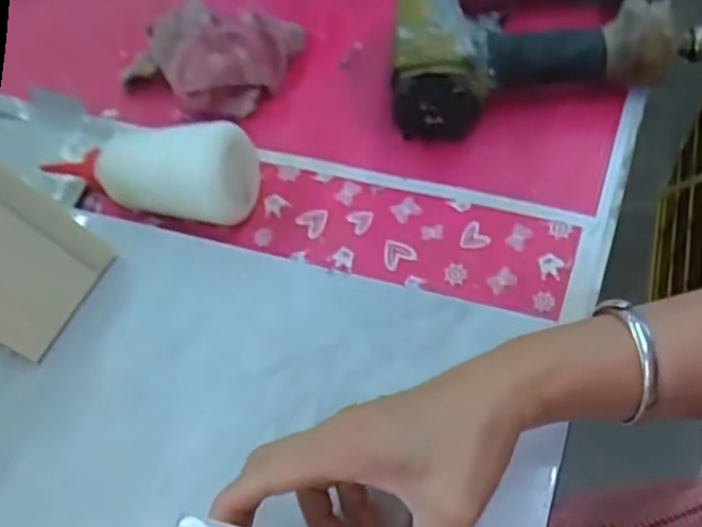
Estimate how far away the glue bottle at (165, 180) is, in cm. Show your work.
Opposite edges: (43, 170), (260, 170)
Physical span ≈ 14.8 cm
Apparent span = 260 − 43 = 217 px
Focal length ≈ 690 px
Depth = focal length × physical span / apparent span = 690 × 14.8 / 217 = 47.1 cm
